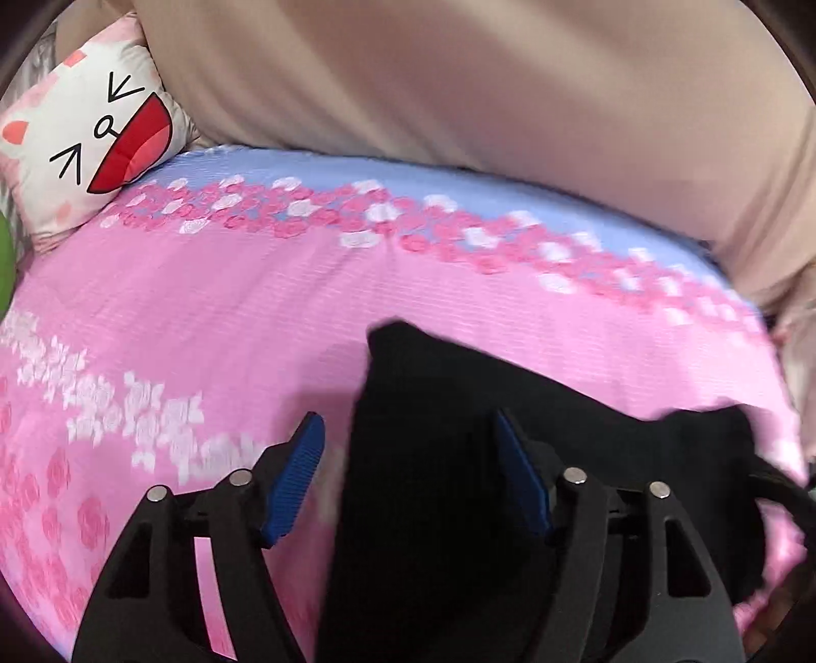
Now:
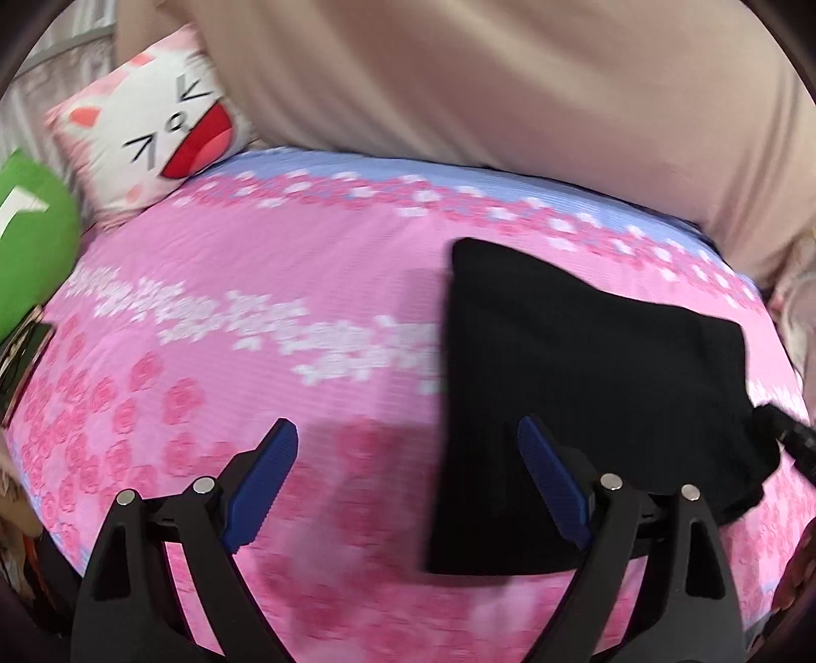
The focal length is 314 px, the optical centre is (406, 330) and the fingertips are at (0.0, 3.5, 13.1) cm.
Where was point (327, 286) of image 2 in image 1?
[228, 376]
